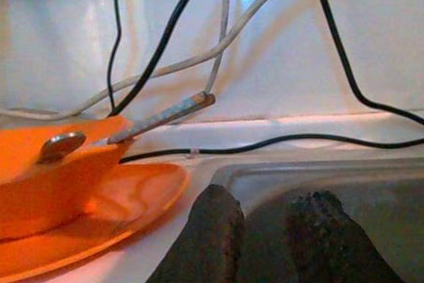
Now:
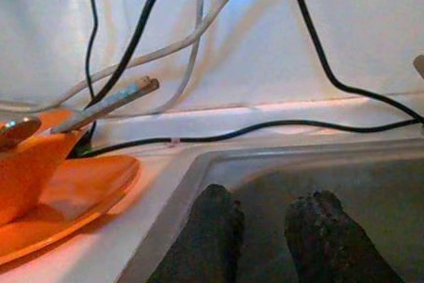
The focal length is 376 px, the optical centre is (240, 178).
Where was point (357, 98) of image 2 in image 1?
[380, 113]
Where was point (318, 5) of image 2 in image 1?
[344, 19]
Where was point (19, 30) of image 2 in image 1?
[42, 38]
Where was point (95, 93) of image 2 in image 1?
[116, 103]
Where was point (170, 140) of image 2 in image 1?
[189, 151]
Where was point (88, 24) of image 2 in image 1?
[111, 34]
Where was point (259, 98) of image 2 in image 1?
[280, 111]
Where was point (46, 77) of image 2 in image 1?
[67, 86]
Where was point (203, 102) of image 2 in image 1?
[224, 113]
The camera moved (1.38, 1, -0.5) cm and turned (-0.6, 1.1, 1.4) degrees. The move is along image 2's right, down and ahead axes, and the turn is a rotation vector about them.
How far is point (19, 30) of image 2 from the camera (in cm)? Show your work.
Match in image 1: (42, 38)
Lens distortion: small
With the camera's turn undone = (42, 38) rotated by (0.6, -1.1, -1.4) degrees = (28, 37)
Parallax in x = 28 - 19 = 9 px, too small to triangulate
Depth ≈ 42.4 cm
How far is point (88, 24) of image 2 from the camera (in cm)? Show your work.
Match in image 1: (111, 34)
Lens distortion: small
With the camera's turn undone = (111, 34) rotated by (0.6, -1.1, -1.4) degrees = (99, 32)
Parallax in x = 99 - 88 = 11 px
Pixels from centre = 99 - 240 = -141 px
Depth = (focal length * move right - pixels from centre * move ahead) / parallax = (376 * 1.38 - (-141) * (-0.5)) / 11 = (518.88 - 70.5) / 11 = 448.38 / 11 = 40.8 cm
